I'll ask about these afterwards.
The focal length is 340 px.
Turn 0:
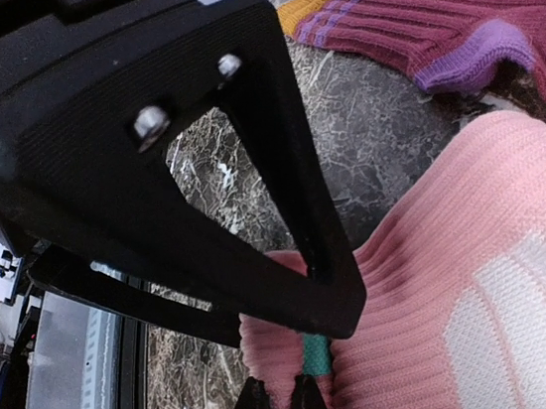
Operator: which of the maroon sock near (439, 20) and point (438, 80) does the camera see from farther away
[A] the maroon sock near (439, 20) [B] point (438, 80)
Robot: A
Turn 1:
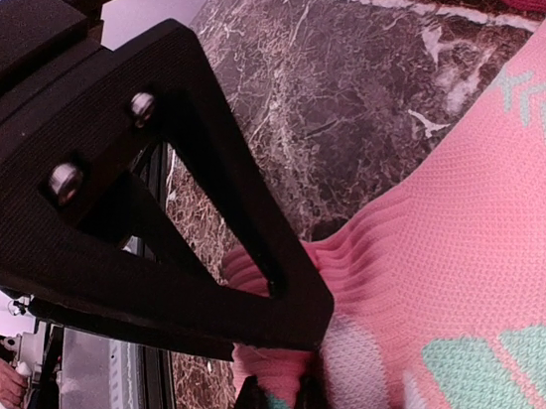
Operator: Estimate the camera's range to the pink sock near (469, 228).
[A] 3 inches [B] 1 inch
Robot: A
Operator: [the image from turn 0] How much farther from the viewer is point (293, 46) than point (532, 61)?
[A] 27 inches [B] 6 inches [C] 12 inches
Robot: B
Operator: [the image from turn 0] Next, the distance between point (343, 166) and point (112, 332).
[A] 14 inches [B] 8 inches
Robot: B
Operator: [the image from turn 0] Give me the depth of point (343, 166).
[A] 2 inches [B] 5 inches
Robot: B
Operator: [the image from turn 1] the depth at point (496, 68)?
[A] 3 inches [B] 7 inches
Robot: A
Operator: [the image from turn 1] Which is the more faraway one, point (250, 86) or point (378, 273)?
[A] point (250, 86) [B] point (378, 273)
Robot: A
